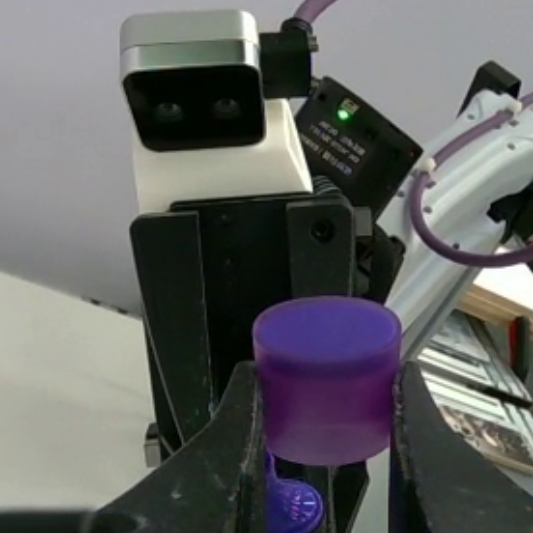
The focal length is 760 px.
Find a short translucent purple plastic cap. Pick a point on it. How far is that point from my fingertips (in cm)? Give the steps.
Where the fingertips would meet: pixel (330, 380), depth ≈ 14.9 cm
Short translucent purple plastic cap: pixel (325, 350), depth ≈ 12.6 cm
Forward = object depth - fingertip depth = 12.6 - 14.9 = -2.3 cm
Right of the fingertips ≈ -0.1 cm
Down from the fingertips ≈ -0.8 cm
Distance = √(forward² + right² + down²) = √((-2.3)² + (-0.1)² + (-0.8)²) = 2.4 cm
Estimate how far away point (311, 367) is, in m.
0.125
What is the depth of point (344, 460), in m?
0.135
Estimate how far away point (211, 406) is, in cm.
22.8
